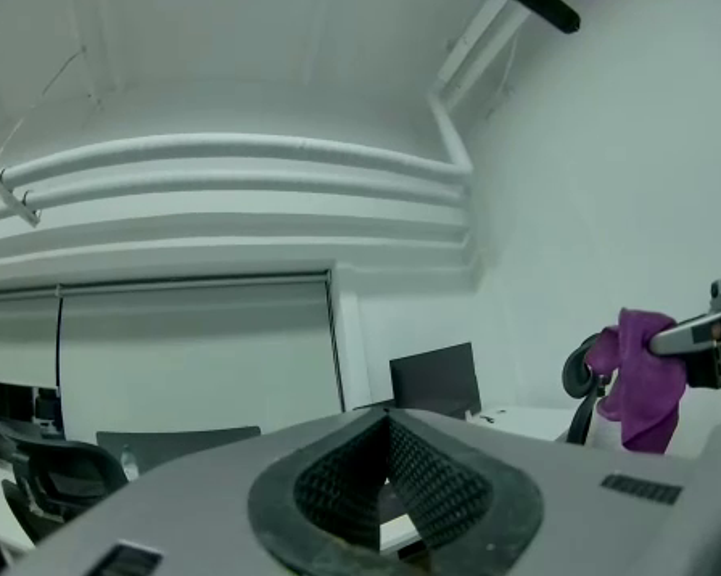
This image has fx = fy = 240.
Weighing the spot at x=369, y=343 against the spot at x=441, y=394 for camera distance, the nearer is the spot at x=441, y=394.
Taking the spot at x=382, y=370 as the reference, the spot at x=358, y=100 is farther away by 0.55 m.
From the lens, the spot at x=551, y=177 is about 1.12 m away.
The spot at x=387, y=195 has a depth from the camera of 1.19 m.
The spot at x=514, y=163 appears at a camera distance of 1.35 m.
